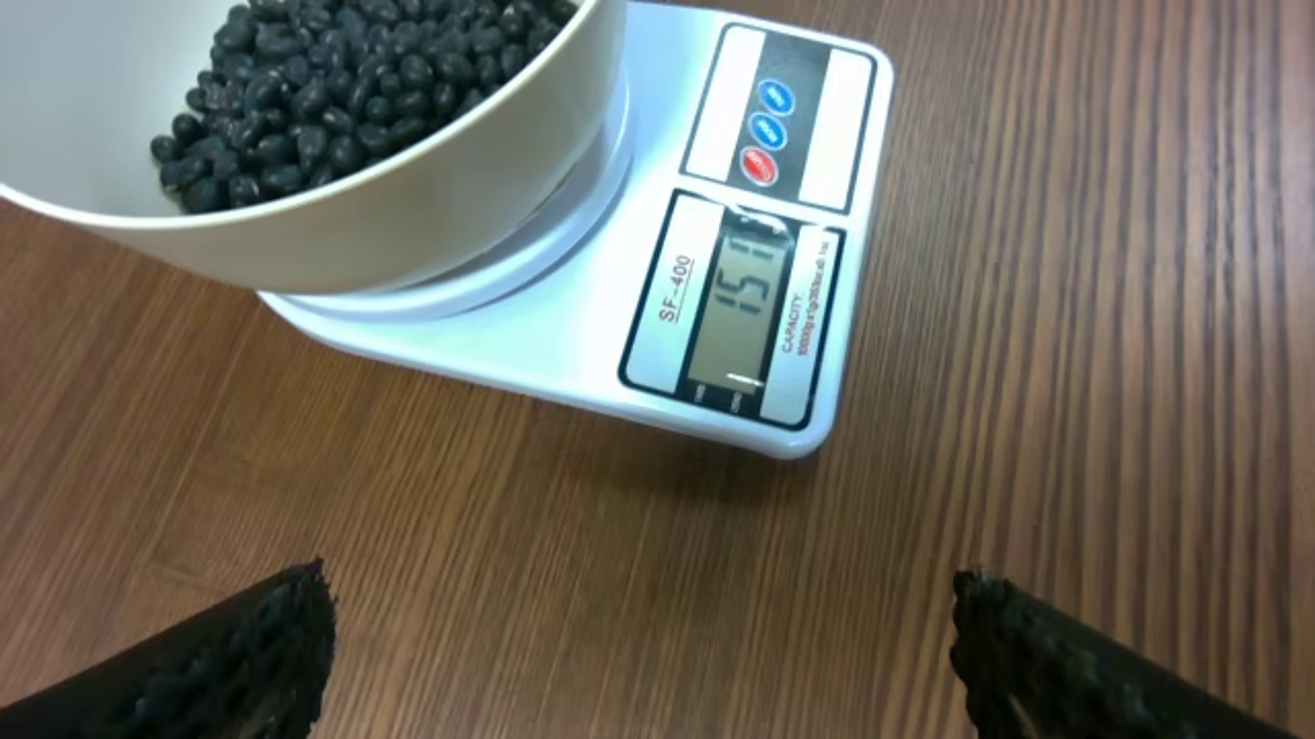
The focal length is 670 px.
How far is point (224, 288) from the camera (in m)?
0.244
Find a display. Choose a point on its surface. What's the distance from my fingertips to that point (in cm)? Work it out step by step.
Where the fingertips would meet: pixel (655, 607), depth: about 9.5 cm
Display: pixel (736, 310), depth: about 19.9 cm
Ahead = object depth - fingertip depth = 19.9 - 9.5 = 10.4 cm
Right of the fingertips: about 2.3 cm
Down from the fingertips: about -5.2 cm
Distance = sqrt(ahead^2 + right^2 + down^2) = sqrt(10.4^2 + 2.3^2 + (-5.2)^2) = 11.9 cm
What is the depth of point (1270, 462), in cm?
18.9
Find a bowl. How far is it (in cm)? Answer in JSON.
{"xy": [103, 60], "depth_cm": 19.0}
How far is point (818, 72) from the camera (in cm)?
22.8
